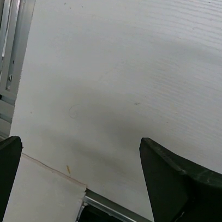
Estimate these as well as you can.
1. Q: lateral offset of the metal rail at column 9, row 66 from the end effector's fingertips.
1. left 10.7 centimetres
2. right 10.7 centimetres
1
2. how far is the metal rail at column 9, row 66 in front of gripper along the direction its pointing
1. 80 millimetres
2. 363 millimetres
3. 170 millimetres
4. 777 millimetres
3
